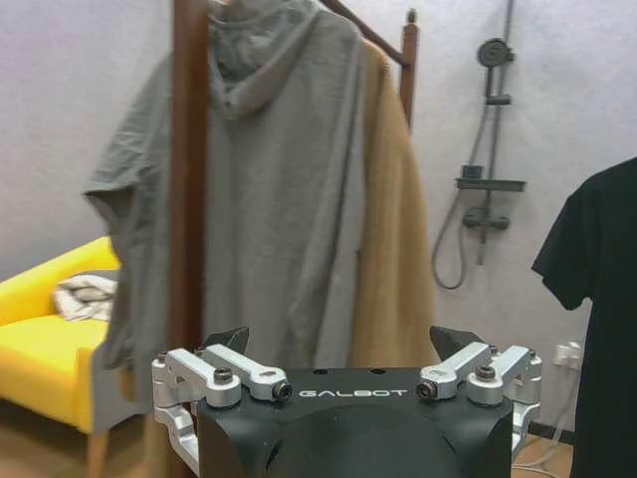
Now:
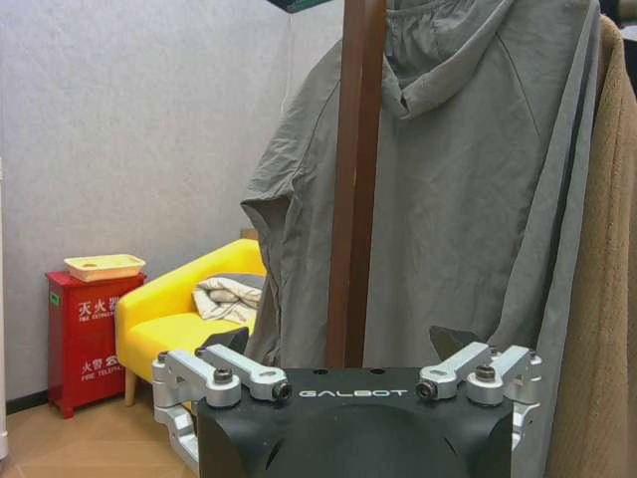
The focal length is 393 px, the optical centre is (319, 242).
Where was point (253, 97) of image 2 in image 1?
[120, 83]
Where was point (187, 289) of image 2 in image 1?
[46, 289]
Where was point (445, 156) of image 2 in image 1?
[264, 153]
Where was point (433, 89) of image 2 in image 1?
[250, 95]
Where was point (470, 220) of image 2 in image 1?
[284, 206]
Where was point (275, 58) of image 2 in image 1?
[144, 43]
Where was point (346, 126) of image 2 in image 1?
[177, 124]
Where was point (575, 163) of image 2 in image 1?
[350, 161]
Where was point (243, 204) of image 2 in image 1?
[88, 195]
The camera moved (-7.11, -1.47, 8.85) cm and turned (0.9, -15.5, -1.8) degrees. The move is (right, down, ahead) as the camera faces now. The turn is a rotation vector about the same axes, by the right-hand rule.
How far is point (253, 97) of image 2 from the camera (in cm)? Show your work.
In image 1: (120, 83)
Lens distortion: small
Without the rotation = (120, 83) rotated by (-0.9, 15.5, 1.8) degrees = (245, 100)
Shift in x = 245 - 253 = -8 px, too small to triangulate
Depth ≈ 243.2 cm
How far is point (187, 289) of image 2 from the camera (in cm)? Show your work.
In image 1: (46, 289)
Lens distortion: small
Without the rotation = (46, 289) rotated by (-0.9, 15.5, 1.8) degrees = (180, 283)
Shift in x = 180 - 187 = -7 px, too small to triangulate
Depth ≈ 183.5 cm
